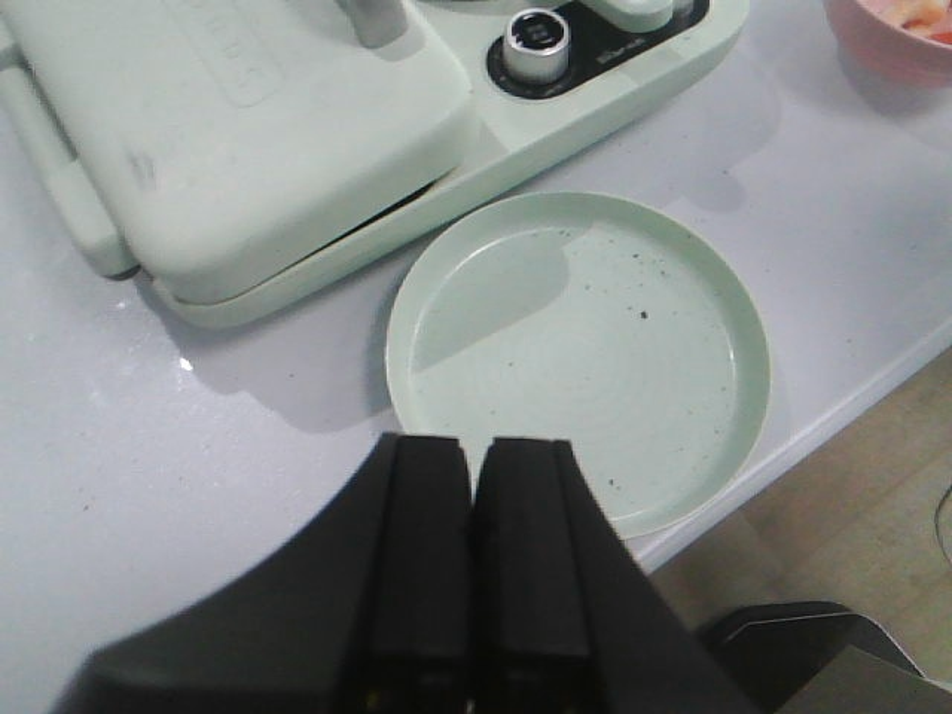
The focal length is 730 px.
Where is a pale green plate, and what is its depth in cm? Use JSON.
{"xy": [576, 319], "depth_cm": 38.5}
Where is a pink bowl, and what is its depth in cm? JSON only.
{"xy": [908, 58], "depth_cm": 40.6}
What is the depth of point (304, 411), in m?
0.366
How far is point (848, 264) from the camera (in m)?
0.402
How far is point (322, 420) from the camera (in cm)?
36.3
